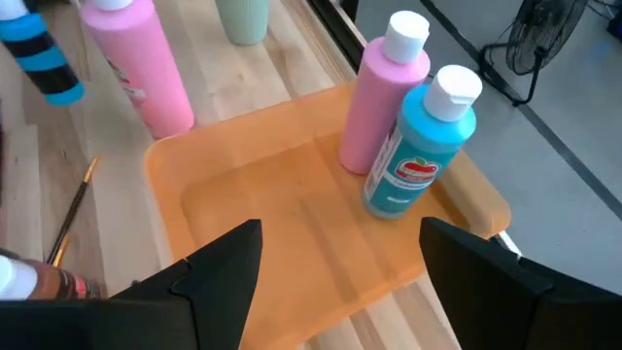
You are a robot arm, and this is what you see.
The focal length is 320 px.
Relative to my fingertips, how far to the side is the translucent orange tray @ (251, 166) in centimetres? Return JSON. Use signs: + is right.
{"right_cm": -7.9}
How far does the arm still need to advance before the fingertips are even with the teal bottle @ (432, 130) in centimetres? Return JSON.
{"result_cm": 9.7}
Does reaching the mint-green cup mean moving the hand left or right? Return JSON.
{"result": "left"}
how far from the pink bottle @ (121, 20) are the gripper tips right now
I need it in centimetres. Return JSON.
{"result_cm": 22.4}
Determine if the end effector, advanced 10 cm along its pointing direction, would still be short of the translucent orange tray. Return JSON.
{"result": true}
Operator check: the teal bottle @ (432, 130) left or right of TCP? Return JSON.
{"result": "right"}
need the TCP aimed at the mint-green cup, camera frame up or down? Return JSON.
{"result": "up"}
